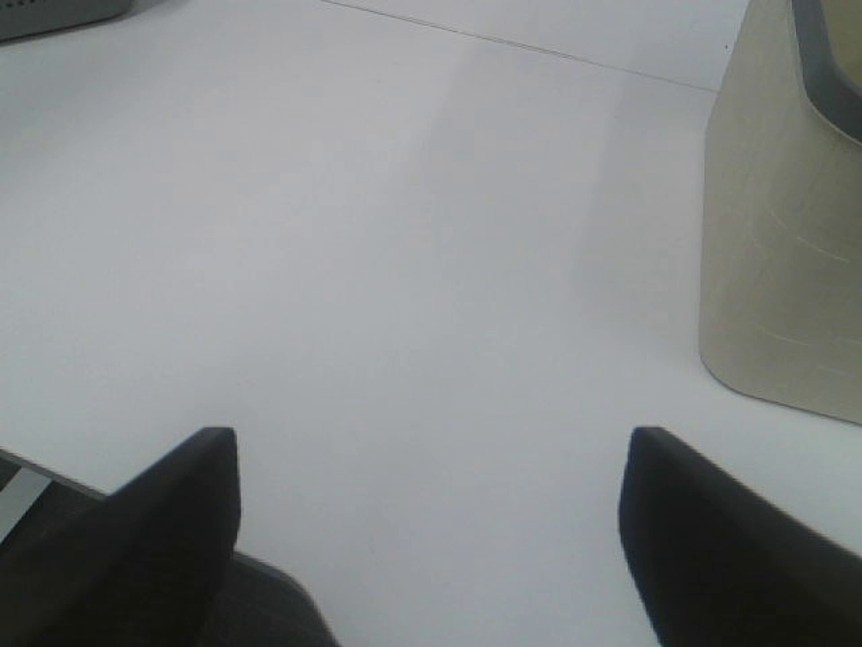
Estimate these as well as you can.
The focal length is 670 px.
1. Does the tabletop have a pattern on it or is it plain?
The tabletop is plain, with no pattern.
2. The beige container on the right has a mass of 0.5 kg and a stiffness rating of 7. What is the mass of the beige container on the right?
The beige container has a mass of 0.5 kg.
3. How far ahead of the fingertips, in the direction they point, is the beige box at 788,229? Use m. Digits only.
0.230
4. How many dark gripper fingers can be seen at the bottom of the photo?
There are two dark gripper fingers.
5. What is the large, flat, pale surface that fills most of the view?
A white tabletop
